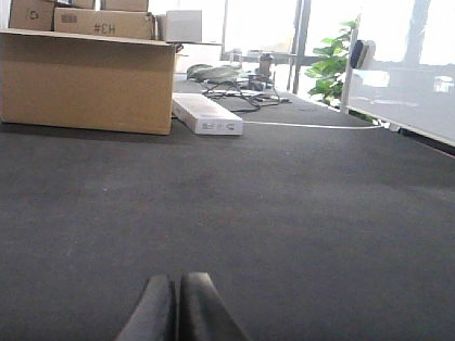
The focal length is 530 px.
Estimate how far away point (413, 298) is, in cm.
59.9
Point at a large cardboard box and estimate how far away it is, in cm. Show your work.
Position in the image: (61, 78)
Edges: (75, 126), (82, 35)
Apparent size = sqrt((82 - 75)^2 + (126 - 35)^2) = 91 px
Actual size ≈ 23.5 cm
Distance = focal length * actual size / apparent size = 530 * 23.5 / 91 = 136.9 cm
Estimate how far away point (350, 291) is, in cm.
60.4
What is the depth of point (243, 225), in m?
0.790
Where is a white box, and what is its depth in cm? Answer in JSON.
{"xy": [203, 114], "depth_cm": 154.4}
